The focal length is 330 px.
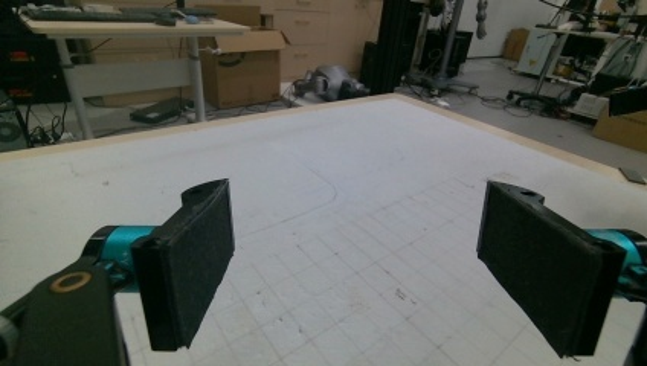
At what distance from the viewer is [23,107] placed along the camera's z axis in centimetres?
205.8

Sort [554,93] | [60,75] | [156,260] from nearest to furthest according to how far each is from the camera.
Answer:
[156,260] → [60,75] → [554,93]

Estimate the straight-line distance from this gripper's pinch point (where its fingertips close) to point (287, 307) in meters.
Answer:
0.12

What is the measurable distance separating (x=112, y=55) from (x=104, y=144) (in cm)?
207.7

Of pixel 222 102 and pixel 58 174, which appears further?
pixel 222 102

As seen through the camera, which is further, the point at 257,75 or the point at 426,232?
the point at 257,75

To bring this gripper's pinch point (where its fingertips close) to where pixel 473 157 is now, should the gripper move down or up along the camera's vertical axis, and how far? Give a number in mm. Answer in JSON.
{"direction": "up", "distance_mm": 41}

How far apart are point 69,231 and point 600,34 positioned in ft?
13.86

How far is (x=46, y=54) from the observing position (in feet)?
6.78

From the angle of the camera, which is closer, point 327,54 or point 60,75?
point 60,75

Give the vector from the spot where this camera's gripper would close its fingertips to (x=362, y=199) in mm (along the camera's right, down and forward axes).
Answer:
(29, 8, 215)

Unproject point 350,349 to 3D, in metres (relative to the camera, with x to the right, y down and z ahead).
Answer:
(0.015, 0.096, 0.189)

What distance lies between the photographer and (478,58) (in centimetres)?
506.6

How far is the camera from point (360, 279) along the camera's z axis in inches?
9.27

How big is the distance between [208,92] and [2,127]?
1320 millimetres

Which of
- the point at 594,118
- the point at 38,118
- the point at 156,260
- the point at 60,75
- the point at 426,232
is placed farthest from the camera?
the point at 594,118

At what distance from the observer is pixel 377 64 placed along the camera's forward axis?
4.805ft

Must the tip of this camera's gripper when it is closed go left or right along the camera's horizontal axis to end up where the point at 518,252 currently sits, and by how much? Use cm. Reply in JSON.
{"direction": "right", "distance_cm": 3.9}

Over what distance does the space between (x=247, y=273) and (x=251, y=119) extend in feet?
1.04

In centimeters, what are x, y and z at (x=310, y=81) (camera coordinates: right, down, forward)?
(-10.4, -80.0, 260.7)

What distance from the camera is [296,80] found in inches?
112.46

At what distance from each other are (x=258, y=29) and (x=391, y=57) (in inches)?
52.76

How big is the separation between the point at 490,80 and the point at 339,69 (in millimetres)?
2321

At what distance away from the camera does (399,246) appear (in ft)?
0.89

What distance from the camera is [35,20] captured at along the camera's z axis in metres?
1.15

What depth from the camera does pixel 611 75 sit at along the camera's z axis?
9.362ft

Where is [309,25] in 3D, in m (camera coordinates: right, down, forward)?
(-0.129, -1.379, 2.880)
